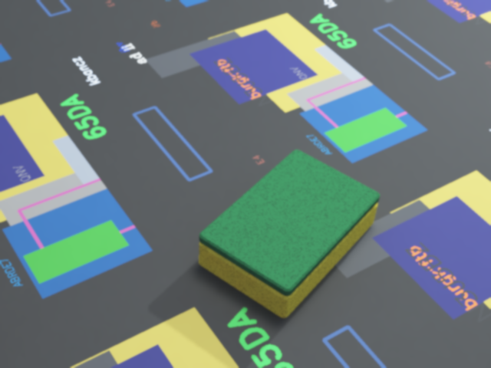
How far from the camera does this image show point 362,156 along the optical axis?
518 millimetres

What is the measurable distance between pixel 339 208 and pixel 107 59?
0.228 metres

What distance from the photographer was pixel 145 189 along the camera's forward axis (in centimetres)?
48.5

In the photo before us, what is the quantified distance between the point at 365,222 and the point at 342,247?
2.5cm

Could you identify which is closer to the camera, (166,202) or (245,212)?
(245,212)

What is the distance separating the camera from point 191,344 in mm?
407

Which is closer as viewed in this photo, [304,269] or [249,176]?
[304,269]

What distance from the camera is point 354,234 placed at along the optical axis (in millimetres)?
450

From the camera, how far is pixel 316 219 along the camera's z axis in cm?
43.9

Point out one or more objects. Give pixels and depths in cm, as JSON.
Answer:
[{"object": "sponge", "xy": [288, 231], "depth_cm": 43.1}]

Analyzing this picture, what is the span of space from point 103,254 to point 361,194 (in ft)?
0.494

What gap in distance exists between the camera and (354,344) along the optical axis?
1.351ft

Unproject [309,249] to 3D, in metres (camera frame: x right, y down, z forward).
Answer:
(0.034, 0.035, 0.423)

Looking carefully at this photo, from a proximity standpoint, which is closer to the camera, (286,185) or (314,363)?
(314,363)

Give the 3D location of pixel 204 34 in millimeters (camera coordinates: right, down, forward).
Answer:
(-31, -114, 608)

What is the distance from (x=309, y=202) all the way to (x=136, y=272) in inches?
4.10

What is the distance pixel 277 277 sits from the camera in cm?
40.8

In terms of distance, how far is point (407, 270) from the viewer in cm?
45.0
